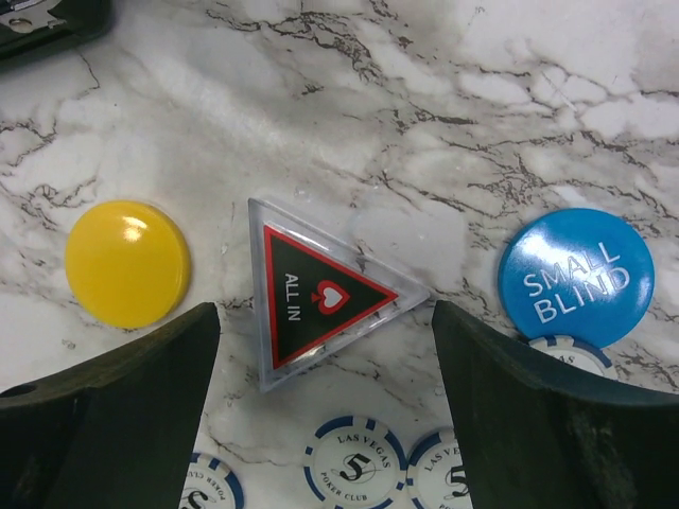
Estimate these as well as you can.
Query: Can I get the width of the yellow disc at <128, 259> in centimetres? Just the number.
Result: 5.1
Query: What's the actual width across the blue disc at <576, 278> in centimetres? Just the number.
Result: 5.1
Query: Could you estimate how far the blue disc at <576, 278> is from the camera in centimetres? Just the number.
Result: 14.1
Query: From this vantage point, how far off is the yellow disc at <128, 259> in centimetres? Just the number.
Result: 16.0
